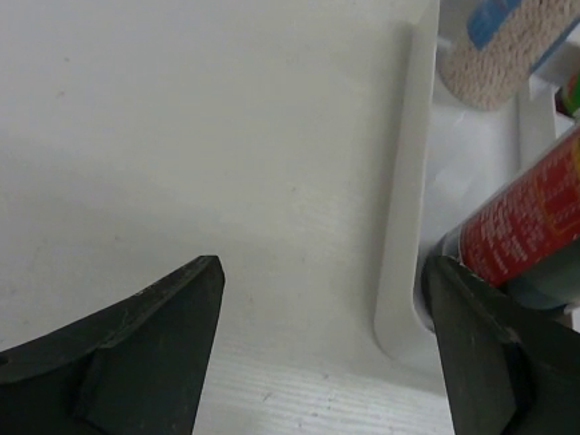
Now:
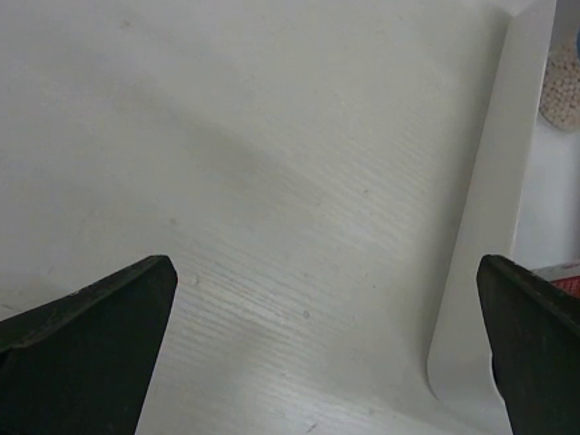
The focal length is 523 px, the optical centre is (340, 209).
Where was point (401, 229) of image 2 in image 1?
[333, 216]
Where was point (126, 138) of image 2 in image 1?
[70, 180]
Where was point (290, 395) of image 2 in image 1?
[243, 369]
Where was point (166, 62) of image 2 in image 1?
[99, 117]
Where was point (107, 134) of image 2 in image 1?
[54, 179]
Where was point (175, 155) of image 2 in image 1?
[114, 187]
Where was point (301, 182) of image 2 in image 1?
[231, 191]
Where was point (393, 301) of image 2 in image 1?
[334, 278]
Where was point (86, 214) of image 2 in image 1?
[41, 244]
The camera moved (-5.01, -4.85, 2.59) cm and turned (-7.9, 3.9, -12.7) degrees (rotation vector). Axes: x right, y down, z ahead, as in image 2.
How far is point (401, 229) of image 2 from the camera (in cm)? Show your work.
Match in image 1: (333, 216)
Lens distortion: small
Without the rotation = (333, 216) rotated by (7.9, -3.9, 12.7) degrees = (304, 138)
Shift in x = 304 − 401 = -97 px
Pixels from centre = 304 − 340 = -36 px
Depth = (focal length × move right − pixels from centre × move ahead) / shift = (523 × (-5.01) − (-36) × 2.59) / (-97) = (-2620.23 − (-93.24)) / (-97) = -2526.99 / (-97) = 26.1 cm
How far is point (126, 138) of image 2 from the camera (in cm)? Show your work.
Match in image 1: (70, 180)
Lens distortion: small
Without the rotation = (70, 180) rotated by (7.9, -3.9, 12.7) degrees = (38, 37)
Shift in y = 37 − 138 = -101 px
Pixels from centre = 37 − 209 = -172 px
Depth = (focal length × move down − pixels from centre × move ahead) / shift = (523 × (-4.85) − (-172) × 2.59) / (-101) = (-2536.55 − (-445.48)) / (-101) = -2091.07 / (-101) = 20.7 cm
